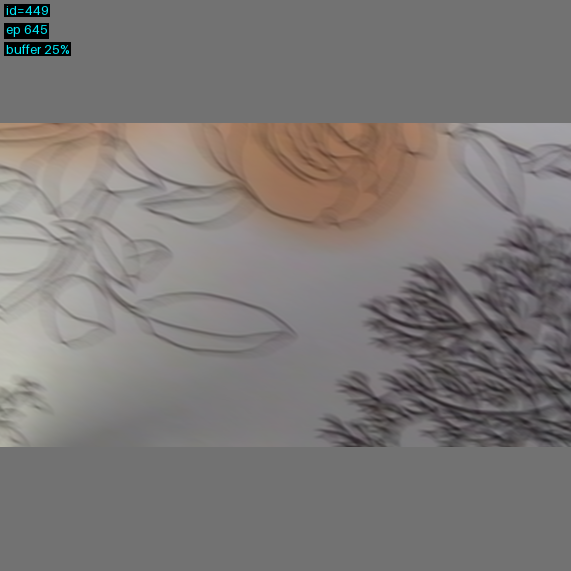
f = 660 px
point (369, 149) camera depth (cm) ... 8.5
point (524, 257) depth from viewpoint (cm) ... 8.7
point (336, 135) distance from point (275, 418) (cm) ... 4.0
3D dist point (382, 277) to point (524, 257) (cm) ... 1.9
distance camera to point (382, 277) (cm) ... 8.9
